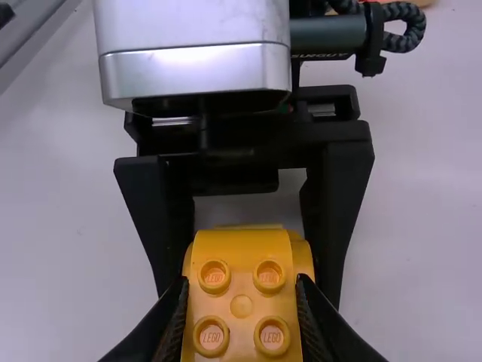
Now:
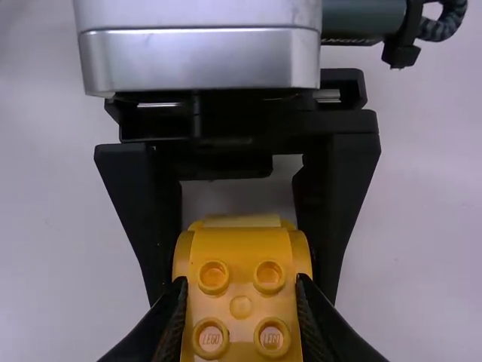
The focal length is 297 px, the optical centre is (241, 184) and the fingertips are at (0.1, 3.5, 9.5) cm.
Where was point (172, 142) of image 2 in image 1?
[183, 157]
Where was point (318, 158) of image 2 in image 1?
[315, 167]
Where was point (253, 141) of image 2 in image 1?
[255, 152]
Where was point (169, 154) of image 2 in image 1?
[182, 170]
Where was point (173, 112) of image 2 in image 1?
[185, 130]
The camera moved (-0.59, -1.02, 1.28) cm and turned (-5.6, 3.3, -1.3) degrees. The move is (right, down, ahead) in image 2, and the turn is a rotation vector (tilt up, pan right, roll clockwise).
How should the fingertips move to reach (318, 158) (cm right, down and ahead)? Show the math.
In image 1: (315, 167)
Lens distortion: small
With the camera's turn undone = (315, 167) rotated by (5.6, -3.3, 1.3) degrees = (298, 140)
Disparity in x = 298 - 318 = -20 px
Pixels from centre = 298 - 241 = 57 px
Depth = (focal length * move right - pixels from centre * move ahead) / disparity = (297 * (-0.59) - 57 * 1.28) / (-20) = (-175.23 - 72.96) / (-20) = -248.19 / (-20) = 12.4 cm
Right of the camera = (x - centre x) * depth / focal length = (318 - 241) * 12.4 / 297 = 3.2 cm
Down from the camera = (y - centre y) * depth / focal length = (158 - 184) * 12.4 / 297 = -1.1 cm
Offset = (right, down, depth) - fingertips = (3.2, -1.1, 12.4) - (0.1, 3.5, 9.5) = (3.1, -4.6, 2.9) cm
Between the fingers? no
